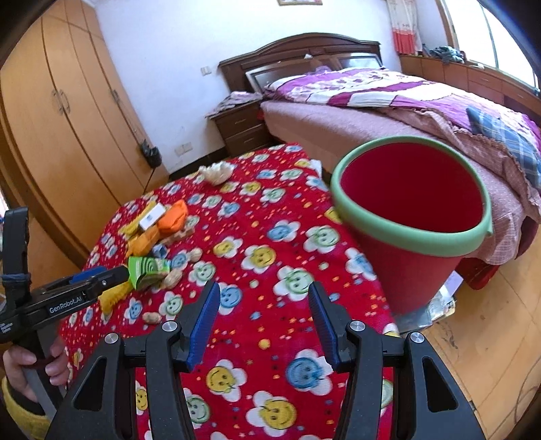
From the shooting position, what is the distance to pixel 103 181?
75.3 centimetres

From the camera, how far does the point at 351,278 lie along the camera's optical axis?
0.178m

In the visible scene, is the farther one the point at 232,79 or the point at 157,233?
the point at 232,79

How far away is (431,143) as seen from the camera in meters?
0.247

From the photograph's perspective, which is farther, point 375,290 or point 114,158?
point 114,158

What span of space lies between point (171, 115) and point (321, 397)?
2174 millimetres

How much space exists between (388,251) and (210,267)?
20.4 cm

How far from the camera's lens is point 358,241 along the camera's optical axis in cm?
22.0

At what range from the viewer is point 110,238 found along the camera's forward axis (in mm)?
421

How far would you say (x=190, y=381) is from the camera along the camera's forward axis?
0.149 meters

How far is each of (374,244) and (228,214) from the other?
0.212m

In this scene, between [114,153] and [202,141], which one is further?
[202,141]

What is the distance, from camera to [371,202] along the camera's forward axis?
37.0 cm

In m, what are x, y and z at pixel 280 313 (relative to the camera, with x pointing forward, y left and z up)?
(0.178, -0.013, -0.074)

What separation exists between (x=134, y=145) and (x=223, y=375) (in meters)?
1.666

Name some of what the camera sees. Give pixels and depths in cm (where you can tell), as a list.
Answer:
- green wrapper (149, 267)
- bed (371, 114): 77.3 cm

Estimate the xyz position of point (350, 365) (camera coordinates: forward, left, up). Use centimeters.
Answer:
(6.1, -3.1, -4.9)

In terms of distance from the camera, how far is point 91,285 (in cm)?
13.2
